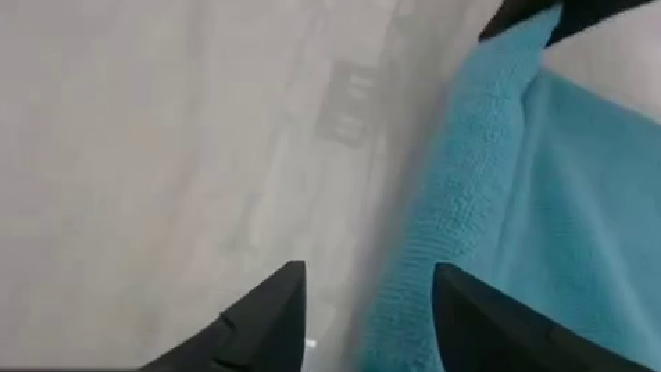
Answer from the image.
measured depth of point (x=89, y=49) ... 16.4 centimetres.
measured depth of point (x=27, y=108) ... 14.8 centimetres.
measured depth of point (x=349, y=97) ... 18.5 centimetres.
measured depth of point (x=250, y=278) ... 14.2 centimetres.
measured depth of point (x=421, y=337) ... 12.2 centimetres.
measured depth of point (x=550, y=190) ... 18.6 centimetres.
